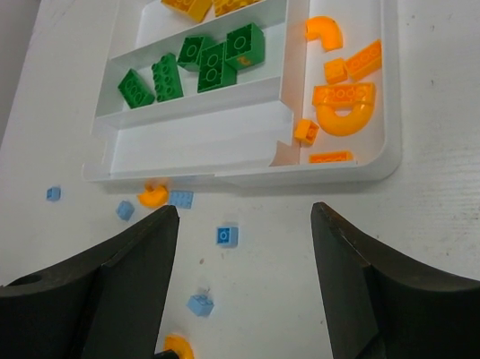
Question: If someone at the camera is told to take the leftmost of the two, which do they pick, the orange curved lego at (321,28) or the blue cube at (199,303)?
Answer: The blue cube

Question: If you scanned the image starting at its right edge, which would you reach last, the blue cube at (199,303) or the orange curved lego at (321,28)?
Answer: The blue cube

Question: If a horizontal line sweeps down the photo from its top edge, which would it touch first, the light blue brick at (181,199) or the orange curved lego at (321,28)?
Answer: The orange curved lego

